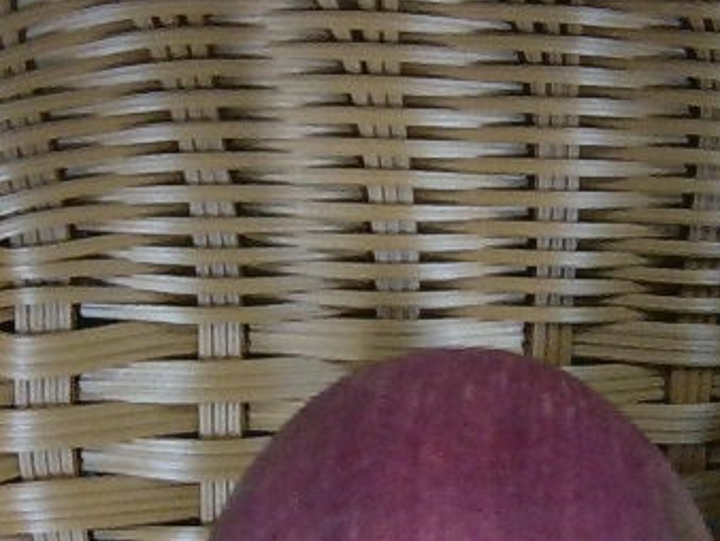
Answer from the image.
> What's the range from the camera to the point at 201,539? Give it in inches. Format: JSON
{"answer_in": 7.9}
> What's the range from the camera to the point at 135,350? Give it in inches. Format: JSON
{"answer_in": 7.6}
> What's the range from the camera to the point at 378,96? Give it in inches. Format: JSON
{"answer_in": 7.3}
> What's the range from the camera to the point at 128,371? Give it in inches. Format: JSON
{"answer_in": 7.6}
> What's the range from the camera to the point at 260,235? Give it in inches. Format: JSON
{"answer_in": 7.5}
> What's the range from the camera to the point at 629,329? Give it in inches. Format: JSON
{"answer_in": 7.9}
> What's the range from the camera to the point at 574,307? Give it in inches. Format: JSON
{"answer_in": 7.7}
